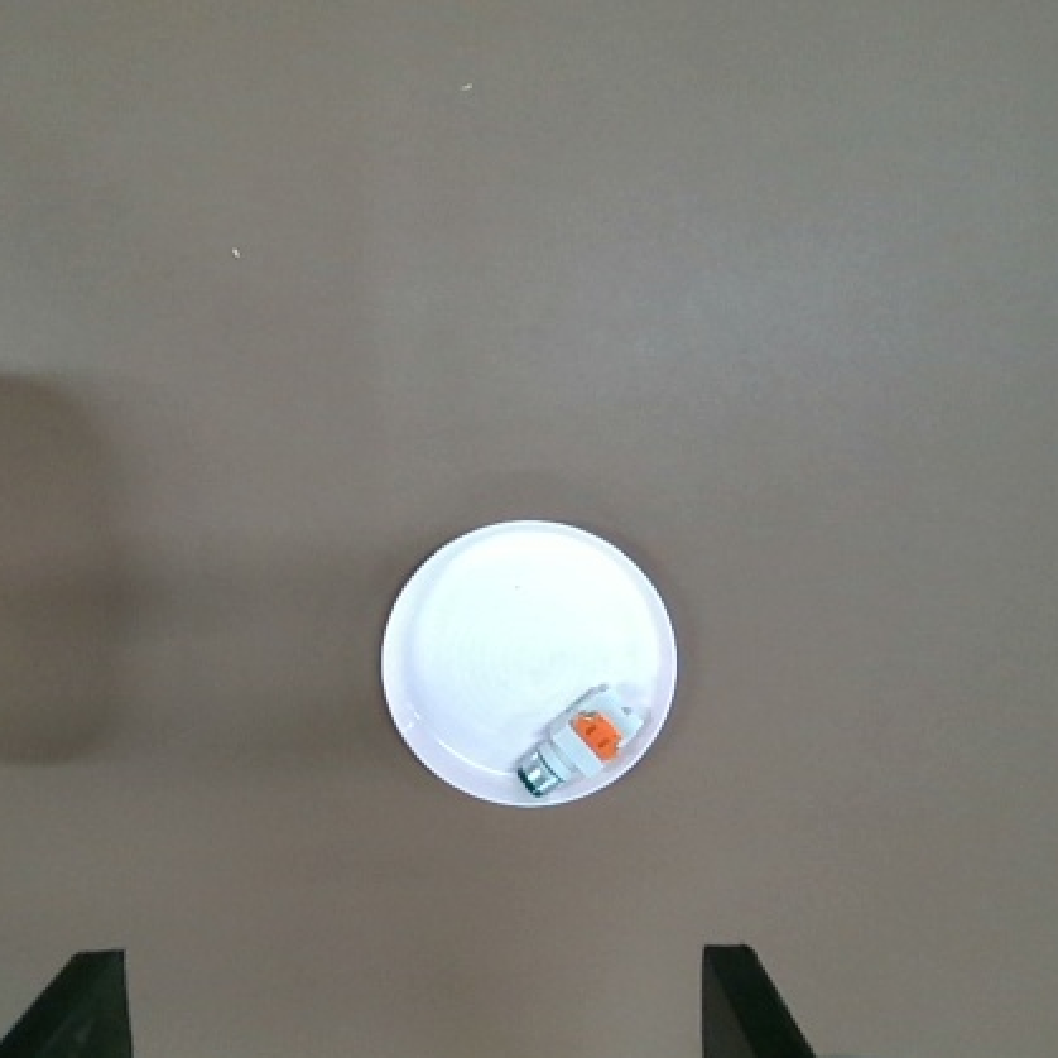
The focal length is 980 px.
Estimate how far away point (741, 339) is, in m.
0.588
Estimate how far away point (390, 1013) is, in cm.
68.3
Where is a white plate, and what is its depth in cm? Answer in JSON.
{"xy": [521, 617], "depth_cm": 61.8}
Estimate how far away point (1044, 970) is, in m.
0.654
